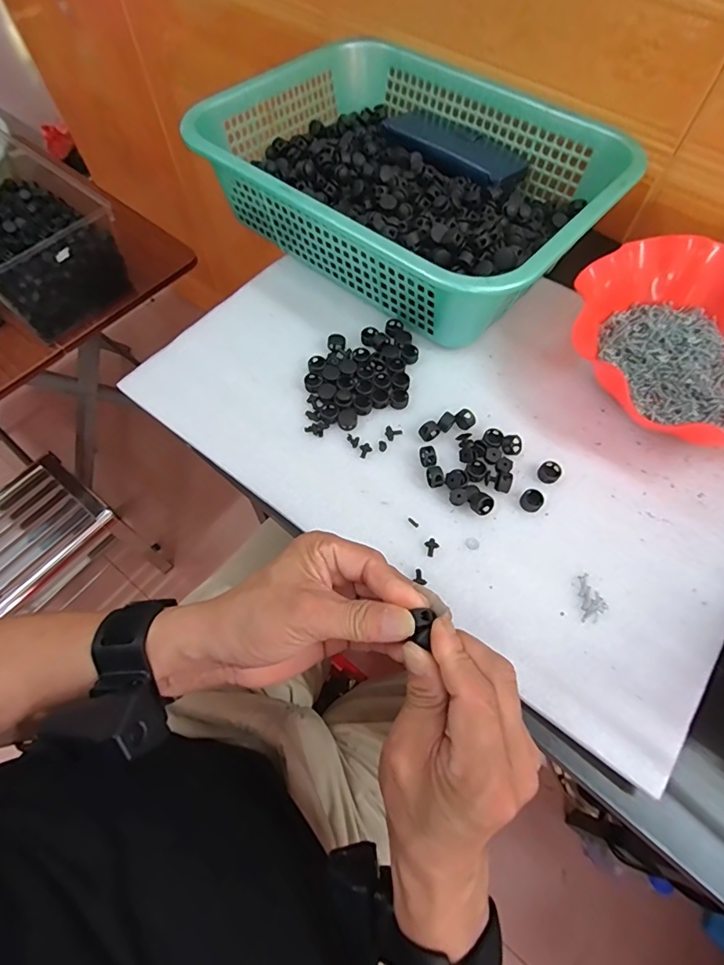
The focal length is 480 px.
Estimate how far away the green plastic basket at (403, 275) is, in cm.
49.5
